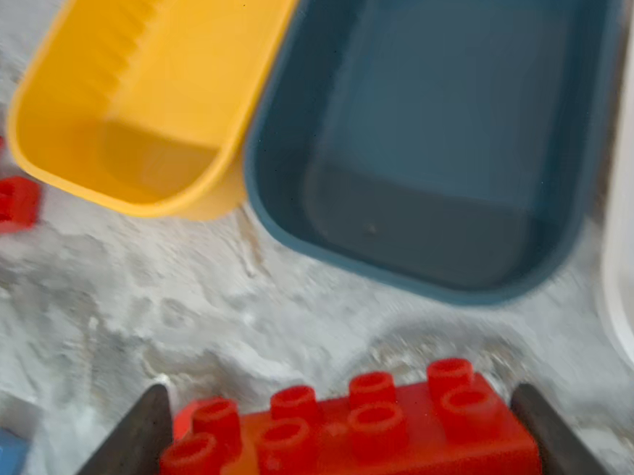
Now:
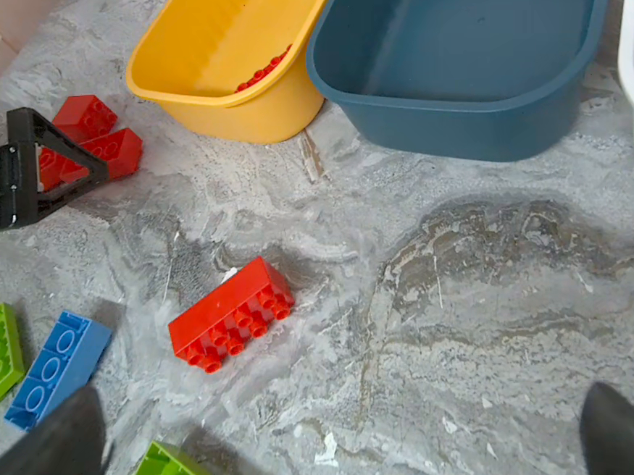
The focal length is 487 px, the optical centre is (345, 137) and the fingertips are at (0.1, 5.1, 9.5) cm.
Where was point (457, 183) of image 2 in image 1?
[409, 302]
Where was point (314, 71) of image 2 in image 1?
[254, 193]
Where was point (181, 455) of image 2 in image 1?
out of view
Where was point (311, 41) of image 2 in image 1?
[247, 149]
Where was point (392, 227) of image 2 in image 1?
[339, 347]
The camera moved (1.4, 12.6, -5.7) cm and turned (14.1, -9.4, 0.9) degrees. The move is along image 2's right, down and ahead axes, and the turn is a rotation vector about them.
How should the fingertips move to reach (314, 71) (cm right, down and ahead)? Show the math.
In image 1: (254, 193)
Lens distortion: small
Corrected for the turn = (254, 193) rotated by (-14.1, 9.4, -0.9) degrees = (334, 320)
Disparity in y = 320 - 71 = 249 px
Pixels from centre = 320 - 137 = 183 px
Depth = (focal length × move down - pixels from centre × move ahead) / disparity = (487 × 12.6 - 183 × (-5.7)) / 249 = (6136.2 - (-1043.1)) / 249 = 7179.3 / 249 = 28.8 cm
Right of the camera ≈ -1.8 cm
Down from the camera ≈ -3.7 cm
Offset = (right, down, depth) - fingertips = (-1.8, -3.7, 28.8) - (0.1, 5.1, 9.5) = (-1.9, -8.8, 19.3) cm
If I closed now, would that point be between the fingertips? no
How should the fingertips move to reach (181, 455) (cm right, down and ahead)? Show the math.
In image 1: out of view, so can't triangulate
Estimated depth ≈ 25.6 cm
Right of the camera ≈ -8.6 cm
Down from the camera ≈ 15.6 cm
Offset = (right, down, depth) - fingertips = (-8.6, 15.6, 25.6) - (0.1, 5.1, 9.5) = (-8.7, 10.5, 16.1) cm
If I closed now, would that point be between the fingertips? no
